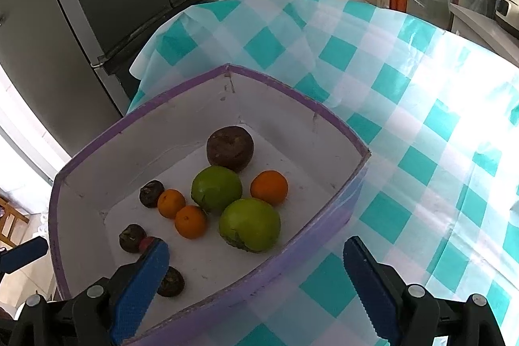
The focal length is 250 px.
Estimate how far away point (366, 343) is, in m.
0.196
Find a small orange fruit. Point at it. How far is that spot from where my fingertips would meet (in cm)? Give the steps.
Where the fingertips would meet: at (259, 243), depth ~ 12.9 cm
Small orange fruit: at (270, 186), depth ~ 28.4 cm
Ahead = object depth - fingertip depth = 28.4 - 12.9 = 15.5 cm
Right of the fingertips ~ 1.3 cm
Down from the fingertips ~ -2.4 cm
Distance = sqrt(ahead**2 + right**2 + down**2) = sqrt(15.5**2 + 1.3**2 + (-2.4)**2) = 15.7 cm
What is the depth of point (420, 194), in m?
0.288
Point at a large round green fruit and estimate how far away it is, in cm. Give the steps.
Pixel: (250, 223)
Edges: (221, 215), (279, 233)
Size in pixels = sqrt((279 - 221)**2 + (233 - 215)**2) = 61 px
Actual size ~ 6.4 cm
Depth = focal length * actual size / size in pixels = 250 * 6.4 / 61 = 26.2 cm
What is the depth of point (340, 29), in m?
0.377
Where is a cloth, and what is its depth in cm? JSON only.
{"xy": [466, 201], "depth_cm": 26.5}
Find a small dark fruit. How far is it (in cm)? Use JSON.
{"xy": [152, 189], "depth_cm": 32.5}
